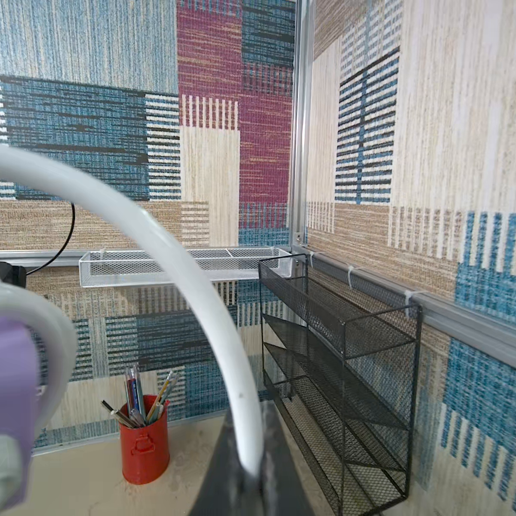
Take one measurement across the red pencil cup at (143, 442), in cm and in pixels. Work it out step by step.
Real span ≈ 8.7 cm
Edges: (120, 443), (167, 442)
Apparent span = √((167 − 120)² + (443 − 442)²) = 47 px
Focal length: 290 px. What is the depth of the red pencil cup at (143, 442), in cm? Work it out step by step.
Depth = focal length × real span / apparent span = 290 × 8.7 / 47 = 53.7 cm
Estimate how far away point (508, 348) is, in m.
0.294
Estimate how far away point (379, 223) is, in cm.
49.9
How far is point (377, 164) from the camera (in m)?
0.489
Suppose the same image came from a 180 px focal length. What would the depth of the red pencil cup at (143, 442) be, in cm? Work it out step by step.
Depth = focal length × real span / apparent span = 180 × 8.7 / 47 = 33.3 cm
